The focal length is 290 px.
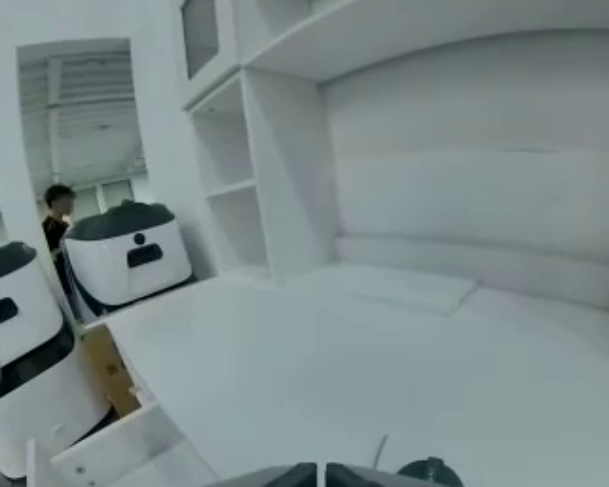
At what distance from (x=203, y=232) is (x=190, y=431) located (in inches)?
50.77

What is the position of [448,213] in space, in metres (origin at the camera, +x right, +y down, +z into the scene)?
(0.309, -0.076, 0.593)

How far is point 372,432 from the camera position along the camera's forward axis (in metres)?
0.213

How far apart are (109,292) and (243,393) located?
1.127 m

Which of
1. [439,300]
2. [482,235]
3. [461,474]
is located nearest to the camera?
[461,474]

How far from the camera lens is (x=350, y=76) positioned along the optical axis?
0.712 m

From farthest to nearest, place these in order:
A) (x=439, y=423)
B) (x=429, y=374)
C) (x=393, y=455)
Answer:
1. (x=429, y=374)
2. (x=439, y=423)
3. (x=393, y=455)

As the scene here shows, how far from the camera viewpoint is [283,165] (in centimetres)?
69.2

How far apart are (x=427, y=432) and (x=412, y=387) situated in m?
0.068

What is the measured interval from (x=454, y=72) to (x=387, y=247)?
41.5cm

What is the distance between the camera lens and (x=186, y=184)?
1.485 meters

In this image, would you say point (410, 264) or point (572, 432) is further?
point (410, 264)

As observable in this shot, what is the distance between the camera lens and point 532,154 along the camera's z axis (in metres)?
0.455

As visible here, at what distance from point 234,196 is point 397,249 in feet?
1.627

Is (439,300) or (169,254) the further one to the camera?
(169,254)

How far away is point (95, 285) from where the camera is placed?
1104 millimetres

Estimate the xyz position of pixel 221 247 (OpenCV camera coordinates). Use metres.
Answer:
(-0.259, 0.006, 0.891)

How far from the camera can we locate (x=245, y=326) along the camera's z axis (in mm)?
483

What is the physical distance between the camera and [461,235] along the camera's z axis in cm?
57.6

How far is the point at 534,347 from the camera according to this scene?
30.0 centimetres

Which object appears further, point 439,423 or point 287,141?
point 287,141

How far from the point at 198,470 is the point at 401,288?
484 millimetres

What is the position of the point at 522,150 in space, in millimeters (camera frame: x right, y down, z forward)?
(398, -196, 467)
